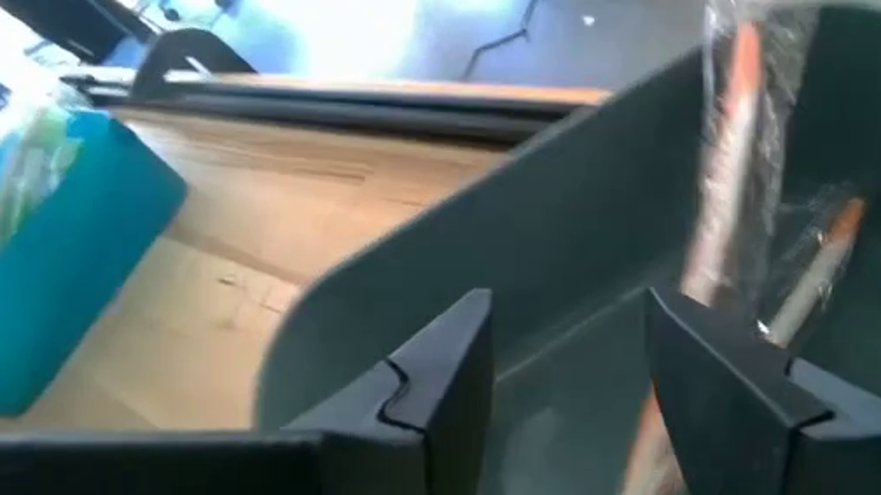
Looking at the gripper, is the teal bin near <30, 298> off to its left or its right?
Left

How far does the arm still need to advance before the fingertips are even with the teal bin near <30, 298>? I need it in centimetres.
~18.1 cm

